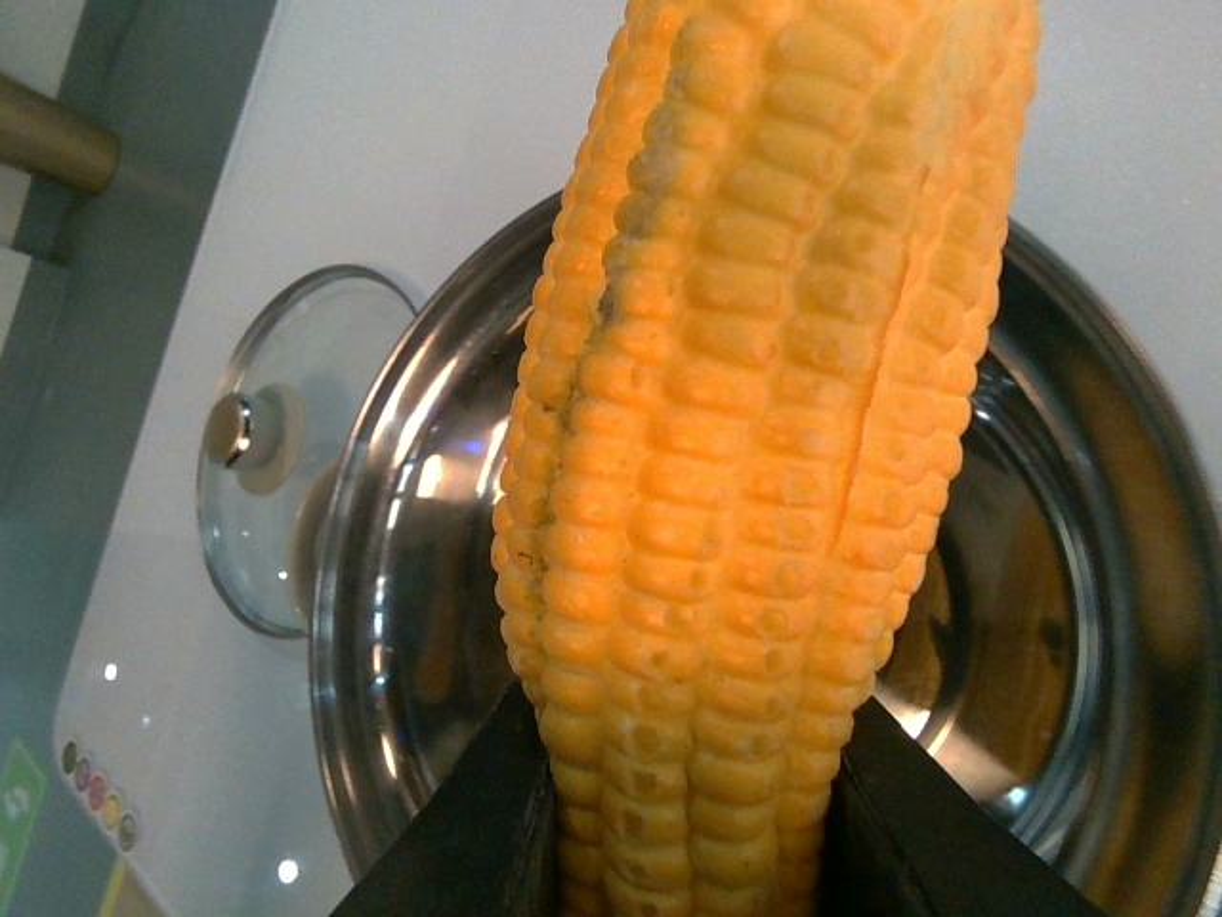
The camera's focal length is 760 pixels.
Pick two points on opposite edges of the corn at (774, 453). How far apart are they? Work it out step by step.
Real size ≈ 4.4 cm
Opposite edges: (511, 404), (949, 486)
Size in the image = √((949 − 511)² + (486 − 404)²) = 446 px
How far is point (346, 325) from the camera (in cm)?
49.3
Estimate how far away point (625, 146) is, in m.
0.074
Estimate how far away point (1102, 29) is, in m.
0.273
